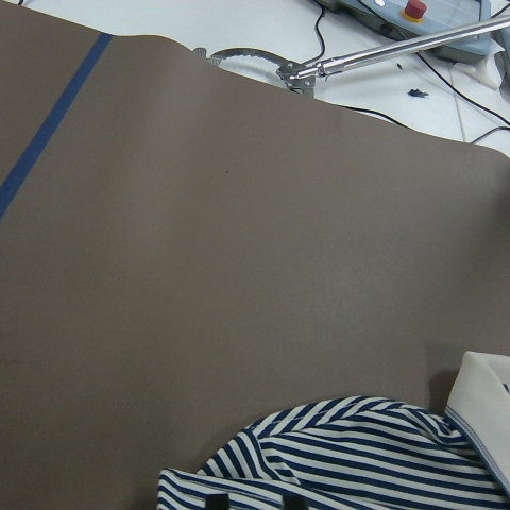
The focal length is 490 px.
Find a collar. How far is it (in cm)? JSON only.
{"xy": [482, 409], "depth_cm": 25.8}
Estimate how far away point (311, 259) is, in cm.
31.0
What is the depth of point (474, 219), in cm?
36.9
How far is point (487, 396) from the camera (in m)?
0.26
